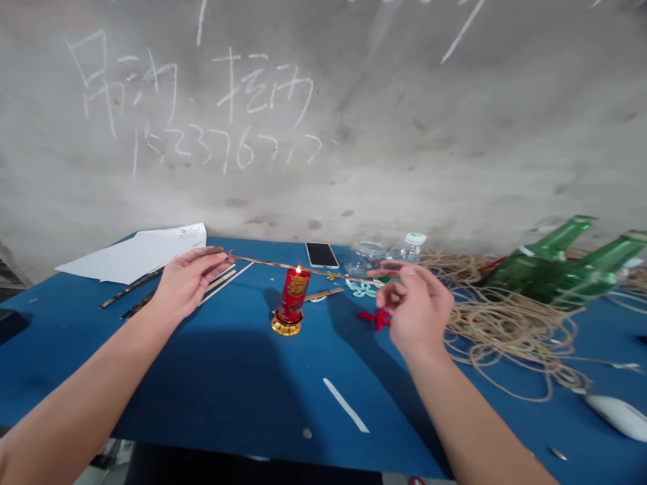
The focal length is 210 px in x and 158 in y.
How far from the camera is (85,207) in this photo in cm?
55.0

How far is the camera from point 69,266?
36.4 centimetres

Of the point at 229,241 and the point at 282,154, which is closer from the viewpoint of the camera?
the point at 282,154

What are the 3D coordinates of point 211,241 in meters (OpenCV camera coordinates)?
(-0.391, -0.004, 0.674)

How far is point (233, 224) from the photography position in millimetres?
689

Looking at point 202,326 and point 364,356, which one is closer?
point 202,326

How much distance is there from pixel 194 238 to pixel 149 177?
0.288 metres

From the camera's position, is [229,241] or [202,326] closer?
[202,326]

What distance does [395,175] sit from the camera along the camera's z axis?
671mm

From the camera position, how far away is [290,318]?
0.344 meters

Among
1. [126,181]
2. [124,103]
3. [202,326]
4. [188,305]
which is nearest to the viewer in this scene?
[188,305]

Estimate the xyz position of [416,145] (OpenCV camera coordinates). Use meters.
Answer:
(0.226, -0.327, 0.623)

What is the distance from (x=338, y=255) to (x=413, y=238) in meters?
0.240

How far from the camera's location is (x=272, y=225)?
720 mm

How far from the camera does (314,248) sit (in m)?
0.715

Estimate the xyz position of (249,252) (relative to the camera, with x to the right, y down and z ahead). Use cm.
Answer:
(-23.1, 4.4, 62.8)

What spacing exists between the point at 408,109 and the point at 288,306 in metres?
0.642

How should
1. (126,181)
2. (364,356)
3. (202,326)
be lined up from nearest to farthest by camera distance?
(202,326), (364,356), (126,181)

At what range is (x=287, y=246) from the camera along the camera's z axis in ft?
2.336

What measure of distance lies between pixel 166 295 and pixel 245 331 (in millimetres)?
178

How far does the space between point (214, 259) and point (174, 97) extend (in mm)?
570

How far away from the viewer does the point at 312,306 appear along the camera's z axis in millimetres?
448

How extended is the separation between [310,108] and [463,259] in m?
0.636
